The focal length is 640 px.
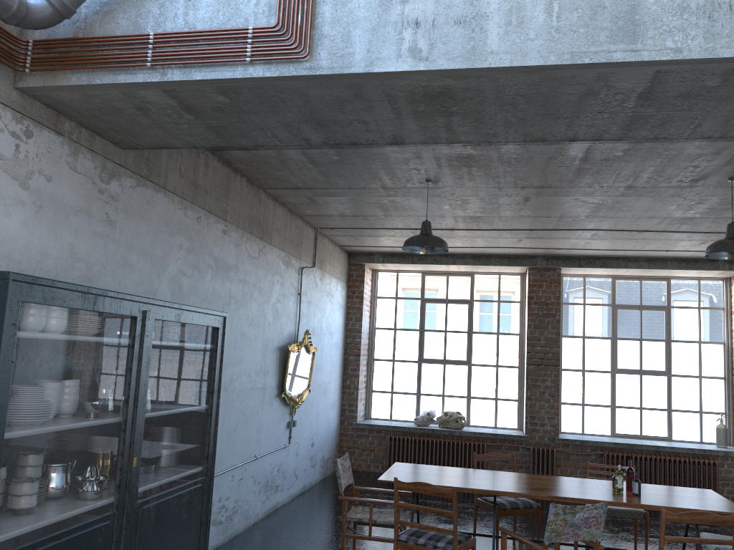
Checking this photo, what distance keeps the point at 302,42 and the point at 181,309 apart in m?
2.07

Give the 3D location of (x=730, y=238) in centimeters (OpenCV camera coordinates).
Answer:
(345, -35, 602)

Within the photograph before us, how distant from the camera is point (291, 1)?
336 cm

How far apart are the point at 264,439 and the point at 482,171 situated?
409 cm

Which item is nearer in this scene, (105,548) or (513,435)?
(105,548)

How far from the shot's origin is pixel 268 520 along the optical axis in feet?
24.9

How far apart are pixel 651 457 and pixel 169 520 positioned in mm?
8347

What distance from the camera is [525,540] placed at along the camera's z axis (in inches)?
193

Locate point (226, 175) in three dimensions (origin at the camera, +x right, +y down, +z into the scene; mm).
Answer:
(-1432, -1009, 6462)

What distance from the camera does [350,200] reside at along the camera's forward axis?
25.7 ft

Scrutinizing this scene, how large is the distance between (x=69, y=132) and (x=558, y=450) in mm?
8981

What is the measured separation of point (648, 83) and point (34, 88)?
334cm

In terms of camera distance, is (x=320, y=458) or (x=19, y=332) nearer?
(x=19, y=332)

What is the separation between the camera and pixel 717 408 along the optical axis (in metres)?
10.9

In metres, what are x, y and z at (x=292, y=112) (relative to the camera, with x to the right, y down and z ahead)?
(-0.44, -0.97, 3.80)

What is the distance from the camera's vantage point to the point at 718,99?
3.32 meters

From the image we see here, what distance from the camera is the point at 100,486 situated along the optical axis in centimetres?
361

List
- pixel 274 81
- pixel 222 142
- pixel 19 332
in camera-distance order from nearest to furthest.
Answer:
pixel 19 332 → pixel 274 81 → pixel 222 142

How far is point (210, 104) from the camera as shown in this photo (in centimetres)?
375

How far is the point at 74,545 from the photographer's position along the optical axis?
337 cm

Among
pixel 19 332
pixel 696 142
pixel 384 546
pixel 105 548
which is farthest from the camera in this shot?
pixel 384 546

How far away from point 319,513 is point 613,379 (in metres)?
6.07

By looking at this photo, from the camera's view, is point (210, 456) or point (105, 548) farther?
point (210, 456)
